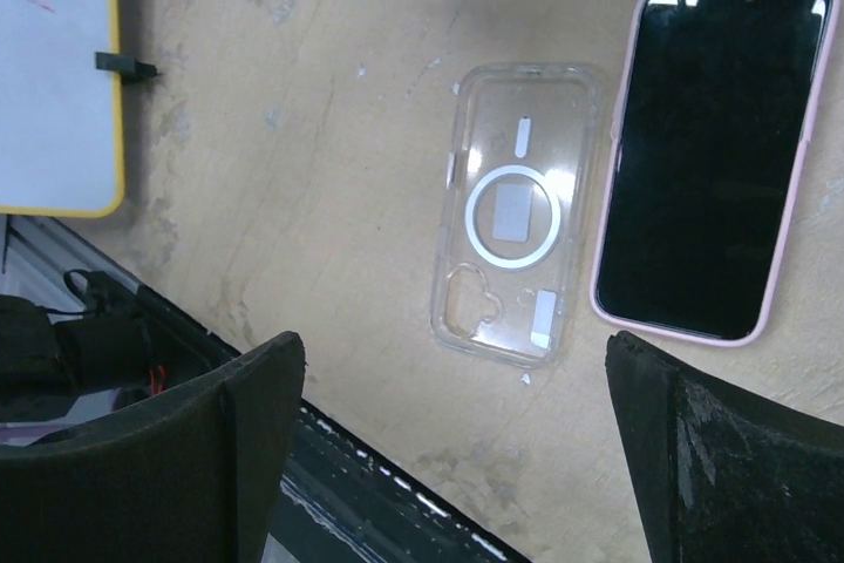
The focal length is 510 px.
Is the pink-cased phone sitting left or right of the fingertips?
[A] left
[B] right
[B] right
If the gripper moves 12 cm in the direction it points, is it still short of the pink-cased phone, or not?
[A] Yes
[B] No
[A] Yes
